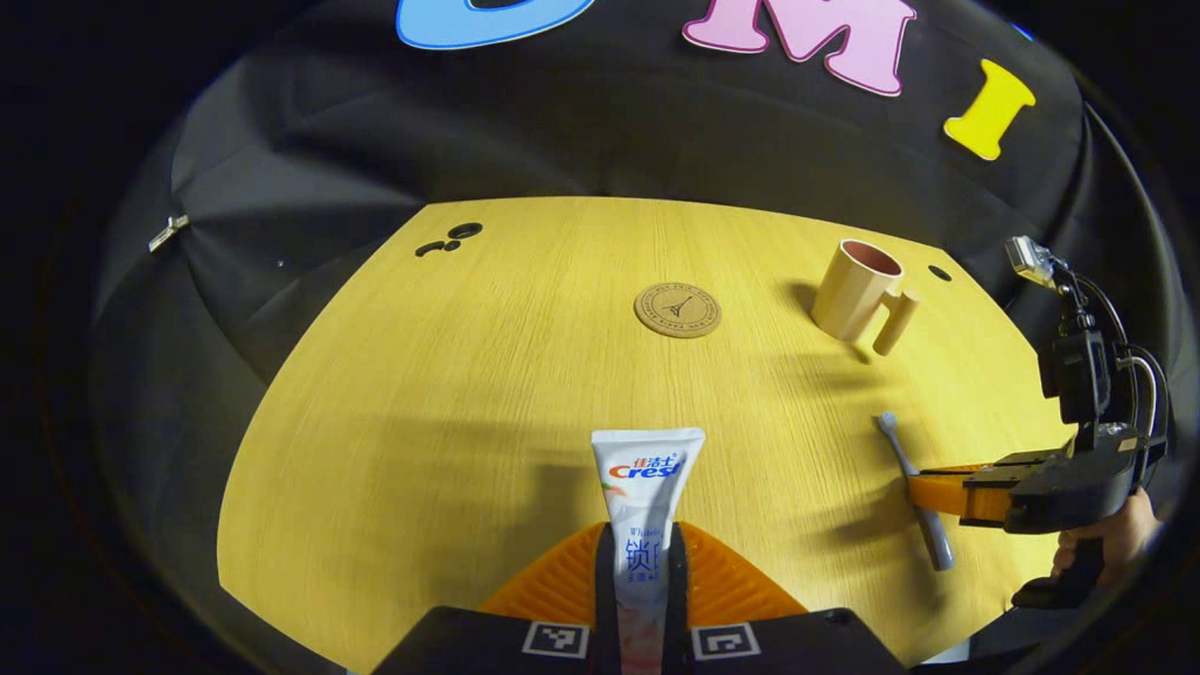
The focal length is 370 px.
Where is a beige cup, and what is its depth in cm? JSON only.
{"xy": [856, 292], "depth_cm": 33.8}
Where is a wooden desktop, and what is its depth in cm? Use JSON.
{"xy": [461, 403], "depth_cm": 27.7}
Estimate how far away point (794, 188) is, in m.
0.528
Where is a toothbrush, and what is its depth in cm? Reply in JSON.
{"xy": [905, 461], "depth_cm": 27.4}
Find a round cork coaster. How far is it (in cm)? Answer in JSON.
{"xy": [678, 311], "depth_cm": 38.6}
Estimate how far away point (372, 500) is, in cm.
20.4
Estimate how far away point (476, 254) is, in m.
0.431
